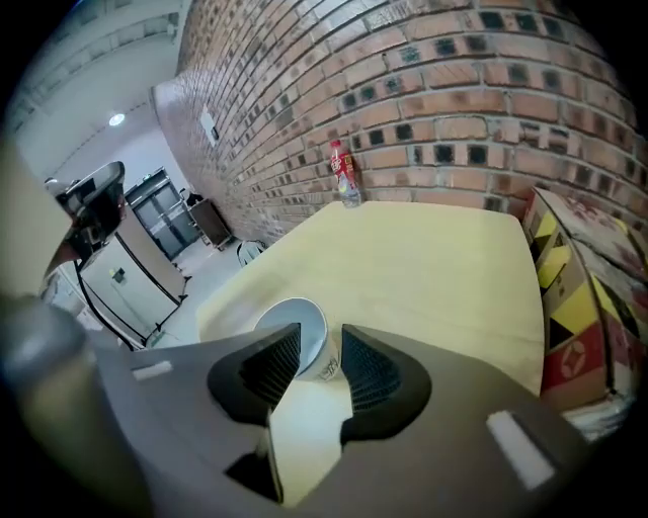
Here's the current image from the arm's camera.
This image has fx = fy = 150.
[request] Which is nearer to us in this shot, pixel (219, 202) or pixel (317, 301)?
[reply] pixel (317, 301)
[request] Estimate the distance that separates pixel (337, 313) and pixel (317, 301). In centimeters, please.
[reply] 4.1
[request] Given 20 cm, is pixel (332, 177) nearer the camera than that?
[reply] no
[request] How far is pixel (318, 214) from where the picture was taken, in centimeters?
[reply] 51.9
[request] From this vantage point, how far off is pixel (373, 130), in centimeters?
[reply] 32.8
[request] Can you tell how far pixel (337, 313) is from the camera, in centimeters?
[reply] 20.6
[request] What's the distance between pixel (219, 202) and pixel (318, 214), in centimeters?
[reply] 233.3
